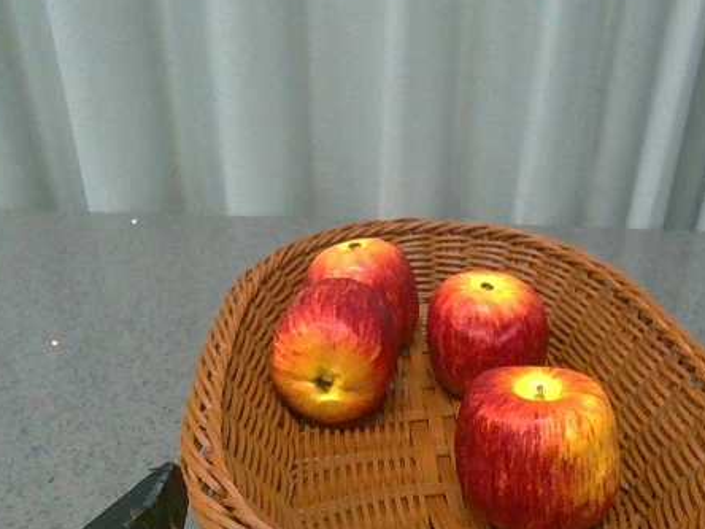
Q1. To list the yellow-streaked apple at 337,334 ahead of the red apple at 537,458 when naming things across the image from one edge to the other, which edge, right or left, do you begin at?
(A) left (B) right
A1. A

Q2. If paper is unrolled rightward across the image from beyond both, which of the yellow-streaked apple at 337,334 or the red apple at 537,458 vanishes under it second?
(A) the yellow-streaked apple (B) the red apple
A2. B

